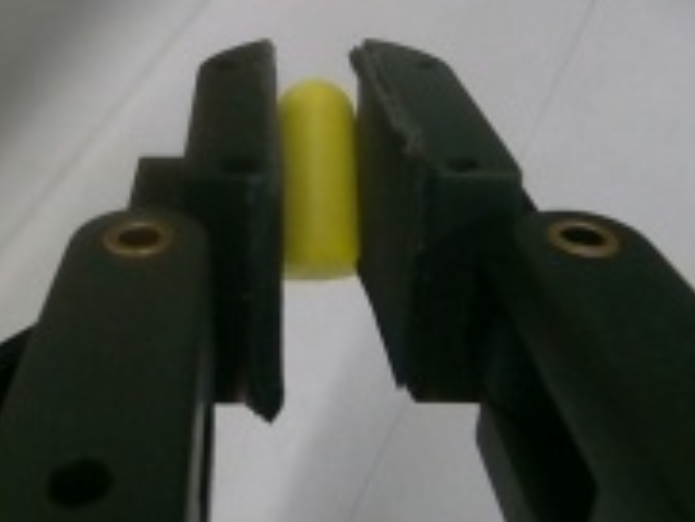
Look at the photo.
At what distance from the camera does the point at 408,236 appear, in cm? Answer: It's about 8.4 centimeters away.
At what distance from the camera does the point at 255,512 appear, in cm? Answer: It's about 16.3 centimeters away.
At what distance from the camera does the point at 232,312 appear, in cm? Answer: It's about 8.4 centimeters away.
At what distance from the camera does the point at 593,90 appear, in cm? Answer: It's about 22.4 centimeters away.
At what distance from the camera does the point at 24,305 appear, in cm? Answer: It's about 17.3 centimeters away.
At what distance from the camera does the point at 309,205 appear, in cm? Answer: It's about 9.4 centimeters away.
